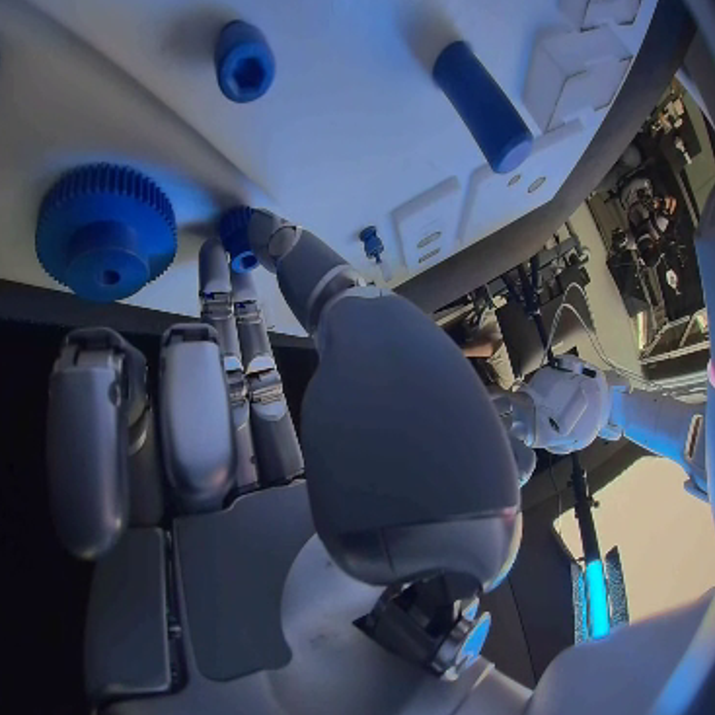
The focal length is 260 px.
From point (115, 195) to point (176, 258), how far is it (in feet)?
0.20

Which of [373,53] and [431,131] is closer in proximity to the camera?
[373,53]

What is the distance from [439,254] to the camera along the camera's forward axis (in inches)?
10.88

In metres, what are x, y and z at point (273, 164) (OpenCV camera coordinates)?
(-0.032, -0.064, 0.092)

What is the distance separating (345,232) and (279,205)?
0.06 metres

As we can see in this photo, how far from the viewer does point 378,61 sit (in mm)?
65

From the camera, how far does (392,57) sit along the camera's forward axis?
0.07 m

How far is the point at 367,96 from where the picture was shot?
0.08 meters

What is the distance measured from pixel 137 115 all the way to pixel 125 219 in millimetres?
32

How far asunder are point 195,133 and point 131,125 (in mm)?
23

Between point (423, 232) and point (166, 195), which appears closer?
point (166, 195)

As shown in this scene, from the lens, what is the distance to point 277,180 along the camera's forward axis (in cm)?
10.1

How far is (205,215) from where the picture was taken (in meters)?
0.10

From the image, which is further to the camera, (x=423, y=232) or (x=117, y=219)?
(x=423, y=232)

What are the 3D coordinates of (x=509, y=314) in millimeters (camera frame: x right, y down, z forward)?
(851, -173, 1351)

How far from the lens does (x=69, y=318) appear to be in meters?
0.10

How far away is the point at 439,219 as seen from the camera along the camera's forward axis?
19.7 centimetres

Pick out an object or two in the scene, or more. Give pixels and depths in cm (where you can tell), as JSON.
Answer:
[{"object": "blue gear", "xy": [104, 228], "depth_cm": 5.8}, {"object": "blue bar", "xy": [482, 104], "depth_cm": 6.5}, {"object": "blue ring", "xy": [244, 61]}]
